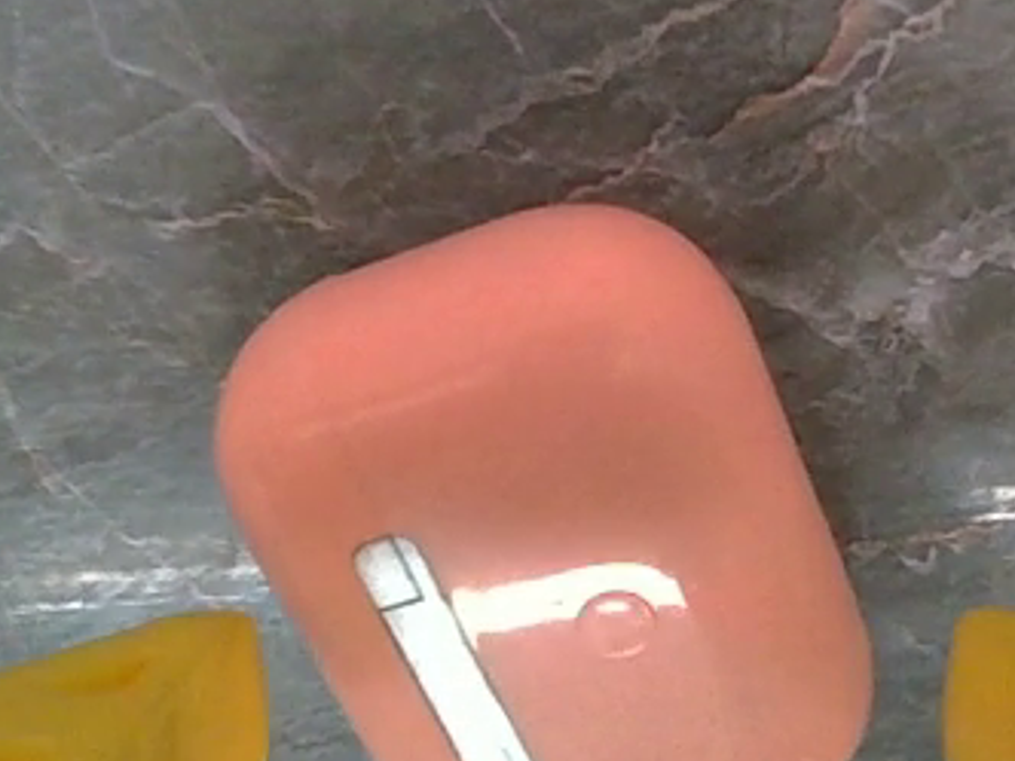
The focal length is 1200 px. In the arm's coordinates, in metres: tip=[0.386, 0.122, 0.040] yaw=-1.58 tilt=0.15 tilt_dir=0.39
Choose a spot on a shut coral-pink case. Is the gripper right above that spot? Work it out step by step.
Shut coral-pink case: at (542, 548)
Going straight down, the gripper lands at: (604, 665)
Gap right in the image ≈ -0.004 m
Gap up in the image ≈ 0.010 m
Image right, in the arm's axes = (cos(yaw), sin(yaw)) = (cos(-1.58), sin(-1.58)) = (-0.009, -1.000)
Image up, in the arm's axes = (-sin(yaw), cos(yaw)) = (1.000, -0.009)
Move = gap right · image right + gap up · image up = -0.004 · (-0.009, -1.000) + 0.010 · (1.000, -0.009) = (0.010, 0.004) m
Target = tip + move = (0.386, 0.122) + (0.010, 0.004) = (0.396, 0.126) m
Distance to move = √(0.010² + 0.004²) = 0.011 m
Lined up (within 0.02 m)? 0.011 < 0.02, so yes
